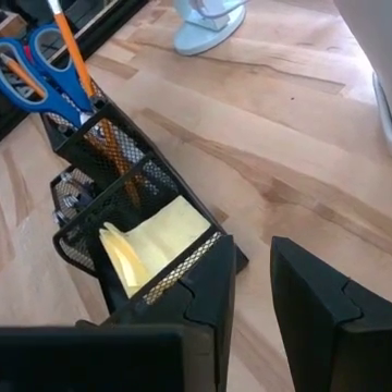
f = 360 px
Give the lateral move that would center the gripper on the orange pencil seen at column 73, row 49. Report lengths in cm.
left by 13.2 cm
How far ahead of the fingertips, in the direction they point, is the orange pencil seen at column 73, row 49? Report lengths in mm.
about 209 mm
